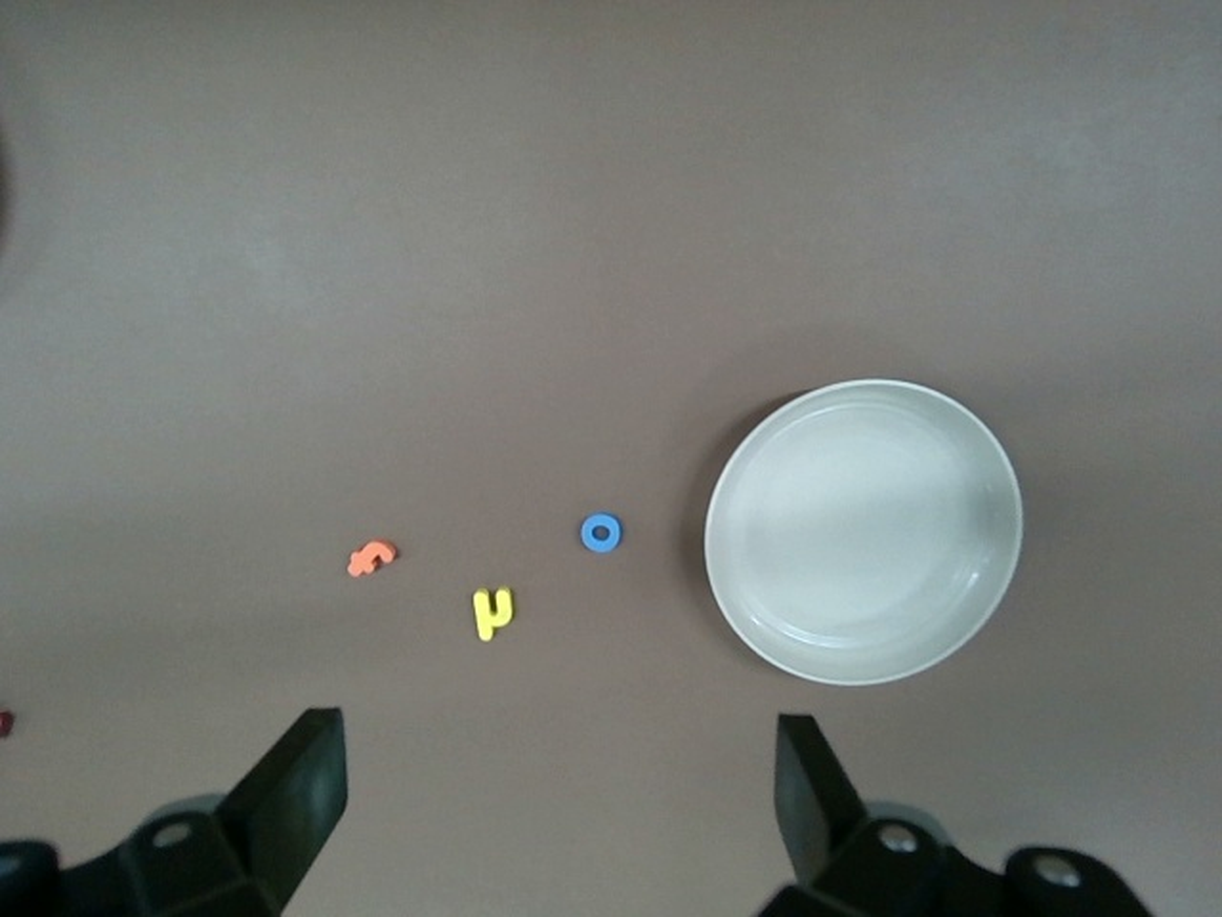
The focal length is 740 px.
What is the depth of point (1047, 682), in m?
0.501
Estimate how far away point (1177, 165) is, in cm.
43.5
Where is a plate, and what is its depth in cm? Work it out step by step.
Position in the image: (863, 526)
Edge pixels: (705, 532), (1020, 532)
Size in the image = 1020 - 705 = 315 px
True size ≈ 19.7 cm
Distance = focal length · true size / size in the image = 740 · 19.7 / 315 = 46.3 cm
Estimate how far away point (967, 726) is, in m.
0.507
